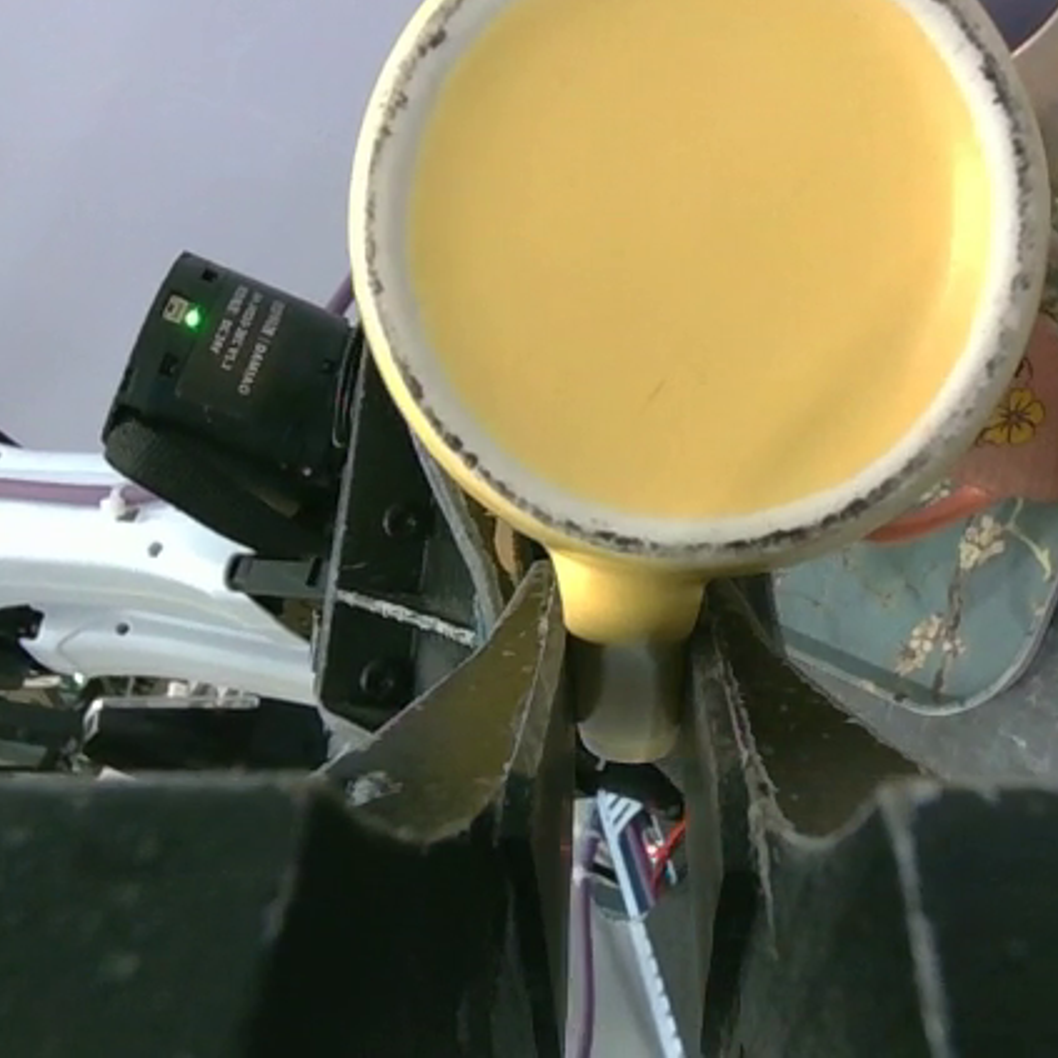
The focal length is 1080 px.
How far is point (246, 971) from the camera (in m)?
0.032
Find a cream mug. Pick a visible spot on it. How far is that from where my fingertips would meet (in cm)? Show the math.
Where the fingertips would meet: at (633, 583), depth: about 15.0 cm
Cream mug: at (699, 196), depth: about 8.8 cm
Forward = object depth - fingertip depth = 8.8 - 15.0 = -6.2 cm
Right of the fingertips: about 0.6 cm
Down from the fingertips: about -3.8 cm
Total distance = sqrt(forward^2 + right^2 + down^2) = sqrt((-6.2)^2 + 0.6^2 + (-3.8)^2) = 7.3 cm
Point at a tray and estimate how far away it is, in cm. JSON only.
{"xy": [911, 619], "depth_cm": 48.9}
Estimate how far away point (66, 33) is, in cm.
60.4
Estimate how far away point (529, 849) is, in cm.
7.0
